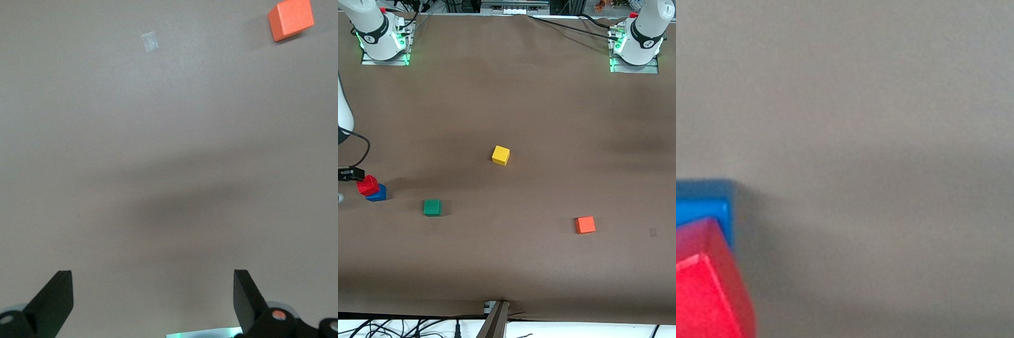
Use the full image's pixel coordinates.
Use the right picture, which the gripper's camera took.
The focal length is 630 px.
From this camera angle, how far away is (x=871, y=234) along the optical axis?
31.6cm

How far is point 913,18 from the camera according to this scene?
0.983 ft

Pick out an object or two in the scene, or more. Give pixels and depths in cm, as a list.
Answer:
- blue block [676, 211]: 25.3 cm

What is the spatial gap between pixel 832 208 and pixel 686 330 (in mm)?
116

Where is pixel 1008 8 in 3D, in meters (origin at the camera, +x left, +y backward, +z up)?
(-0.075, -0.304, 0.074)

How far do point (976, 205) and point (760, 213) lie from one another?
0.355 ft

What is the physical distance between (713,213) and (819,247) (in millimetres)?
75

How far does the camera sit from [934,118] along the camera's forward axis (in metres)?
0.31

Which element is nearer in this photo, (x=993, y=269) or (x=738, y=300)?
(x=738, y=300)

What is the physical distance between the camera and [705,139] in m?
0.30

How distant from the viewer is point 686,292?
0.21 meters

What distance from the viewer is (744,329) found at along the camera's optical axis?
22.8 centimetres

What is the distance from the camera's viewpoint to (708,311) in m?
0.21

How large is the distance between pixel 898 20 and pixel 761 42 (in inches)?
2.53

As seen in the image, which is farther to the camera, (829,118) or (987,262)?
(987,262)

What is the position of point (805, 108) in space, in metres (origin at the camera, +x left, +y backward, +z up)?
(0.020, -0.301, 0.028)

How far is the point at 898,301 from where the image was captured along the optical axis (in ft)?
1.06
